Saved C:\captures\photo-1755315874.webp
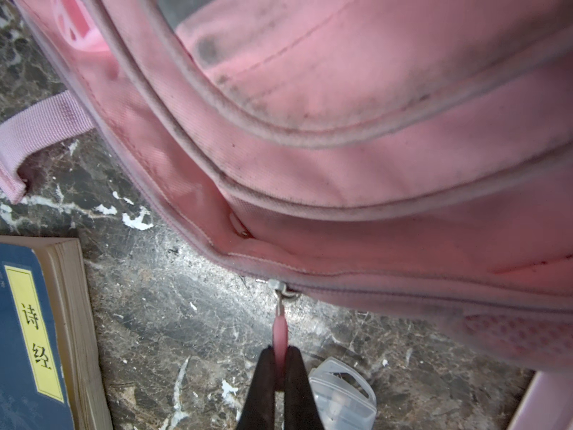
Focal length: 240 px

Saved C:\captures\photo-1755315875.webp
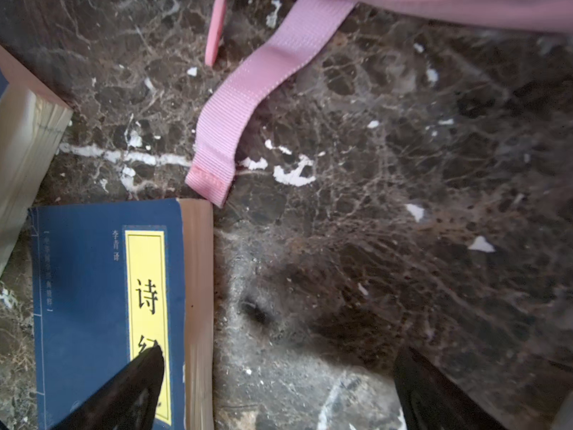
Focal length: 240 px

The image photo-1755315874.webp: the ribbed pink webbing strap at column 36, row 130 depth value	140 mm
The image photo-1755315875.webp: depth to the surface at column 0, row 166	139 mm
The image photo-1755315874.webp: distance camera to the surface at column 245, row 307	146 mm
